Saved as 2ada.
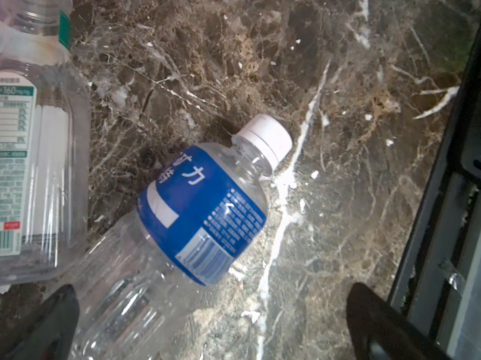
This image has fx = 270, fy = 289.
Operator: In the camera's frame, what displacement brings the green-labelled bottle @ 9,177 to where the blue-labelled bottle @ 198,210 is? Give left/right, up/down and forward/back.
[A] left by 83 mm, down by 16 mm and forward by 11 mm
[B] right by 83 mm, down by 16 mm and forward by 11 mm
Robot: [B] right by 83 mm, down by 16 mm and forward by 11 mm
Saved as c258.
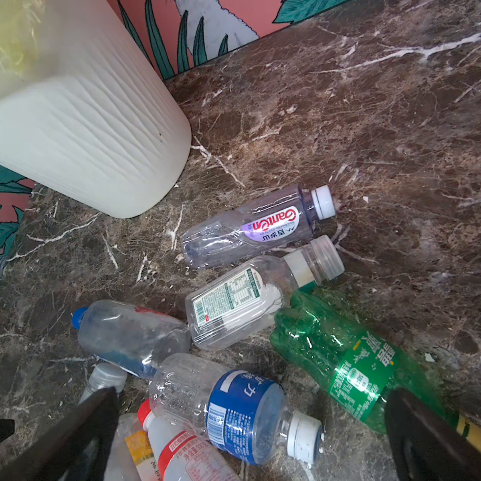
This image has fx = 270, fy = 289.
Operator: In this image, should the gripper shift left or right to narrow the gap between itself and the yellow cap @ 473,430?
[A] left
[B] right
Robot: [B] right
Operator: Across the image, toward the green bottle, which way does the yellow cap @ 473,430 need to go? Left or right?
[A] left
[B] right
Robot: [A] left
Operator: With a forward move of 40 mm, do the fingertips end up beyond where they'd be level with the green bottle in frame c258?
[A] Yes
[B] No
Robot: [B] No
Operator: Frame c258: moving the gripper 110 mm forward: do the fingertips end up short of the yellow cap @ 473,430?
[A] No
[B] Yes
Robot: [A] No
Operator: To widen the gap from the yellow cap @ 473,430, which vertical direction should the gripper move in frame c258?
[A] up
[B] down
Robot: [A] up
